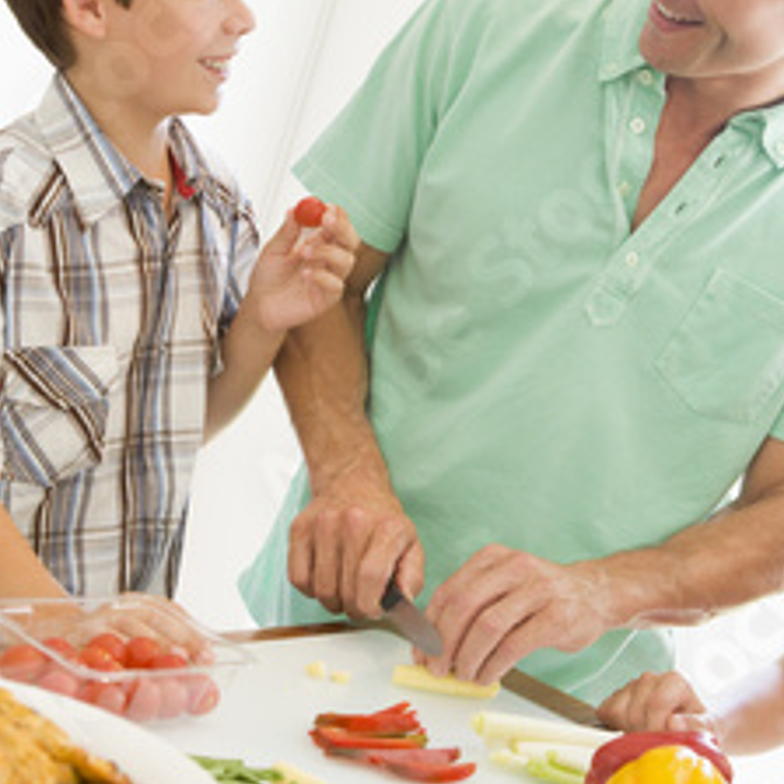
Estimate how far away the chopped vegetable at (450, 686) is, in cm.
147.6
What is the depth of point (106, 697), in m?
1.128
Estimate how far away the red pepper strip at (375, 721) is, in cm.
130.8
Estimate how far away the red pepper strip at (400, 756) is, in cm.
126.5
